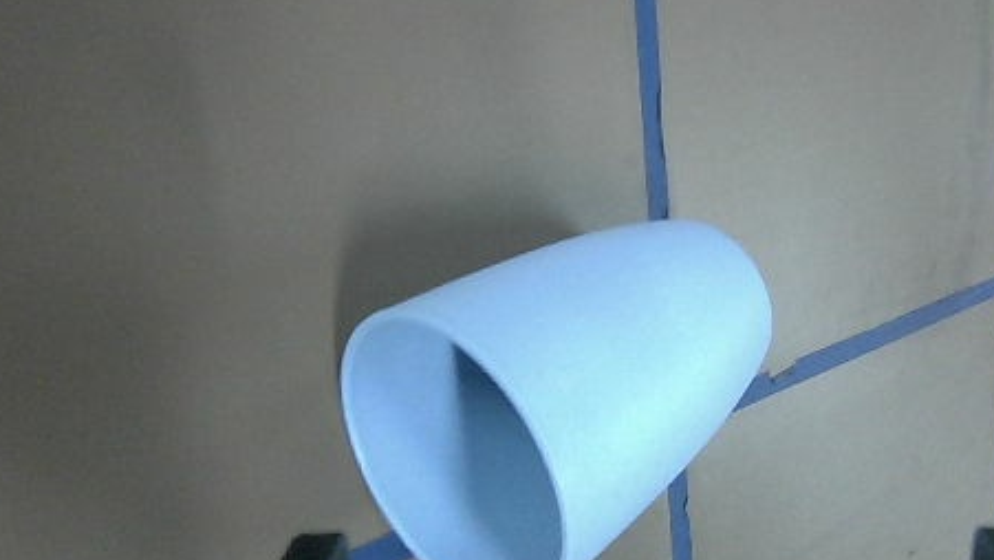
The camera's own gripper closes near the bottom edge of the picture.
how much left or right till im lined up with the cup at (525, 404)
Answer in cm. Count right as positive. -2.5
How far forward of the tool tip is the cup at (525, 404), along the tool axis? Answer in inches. 2.5
